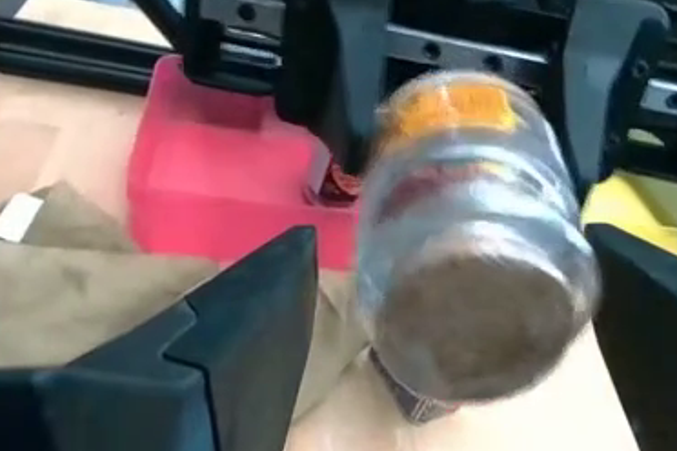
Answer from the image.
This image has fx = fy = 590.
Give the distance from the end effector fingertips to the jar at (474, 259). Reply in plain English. The jar at (474, 259) lies roughly 2.7 cm from the fingertips.
